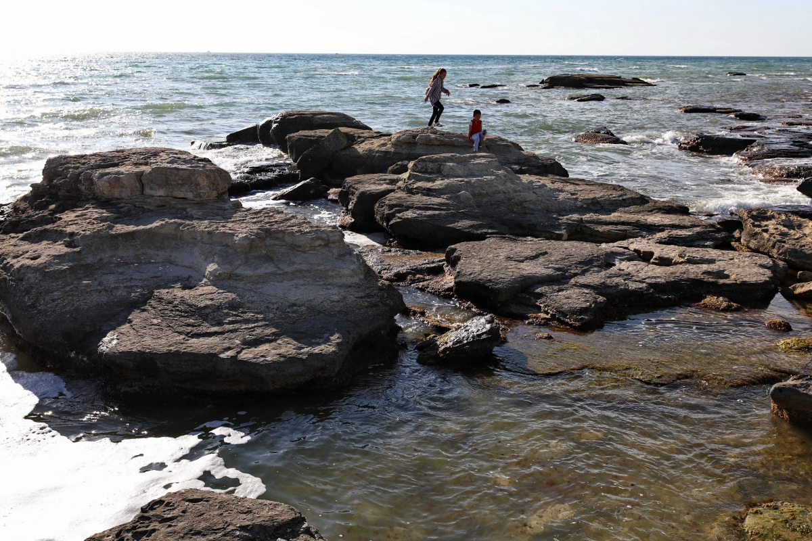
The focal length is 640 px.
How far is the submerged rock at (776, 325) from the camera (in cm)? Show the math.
Opposite edges: (765, 323), (792, 328)
Real span ≈ 28.1 cm
Span in pixels = √((792 - 765)² + (328 - 323)²) = 27 px
Depth = focal length × real span / span in pixels = 640 × 28.1 / 27 = 666.1 cm
